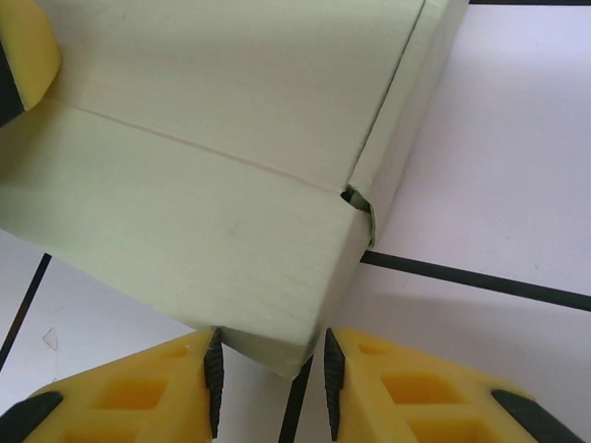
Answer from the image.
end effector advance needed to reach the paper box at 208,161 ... 3.0 centimetres.
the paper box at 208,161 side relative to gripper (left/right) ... Left.
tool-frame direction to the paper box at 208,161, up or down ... Up.
